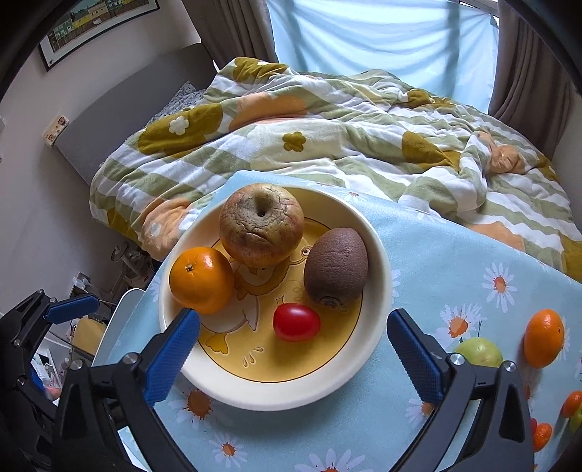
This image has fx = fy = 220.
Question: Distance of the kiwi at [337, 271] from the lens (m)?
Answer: 0.154 m

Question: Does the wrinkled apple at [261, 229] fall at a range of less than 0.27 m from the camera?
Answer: Yes

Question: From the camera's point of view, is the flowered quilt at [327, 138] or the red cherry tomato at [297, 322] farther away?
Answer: The flowered quilt

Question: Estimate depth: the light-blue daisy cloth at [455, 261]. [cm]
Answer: 17.8 cm

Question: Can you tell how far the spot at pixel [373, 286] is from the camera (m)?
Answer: 0.160 m

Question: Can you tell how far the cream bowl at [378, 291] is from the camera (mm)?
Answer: 152 mm

